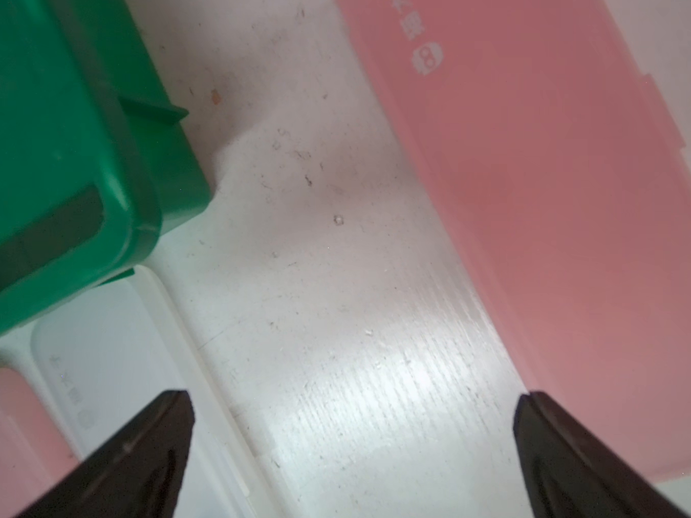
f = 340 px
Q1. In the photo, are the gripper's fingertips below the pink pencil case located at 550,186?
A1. yes

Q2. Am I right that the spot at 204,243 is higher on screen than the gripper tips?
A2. yes

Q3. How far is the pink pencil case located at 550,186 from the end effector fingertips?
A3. 0.107m

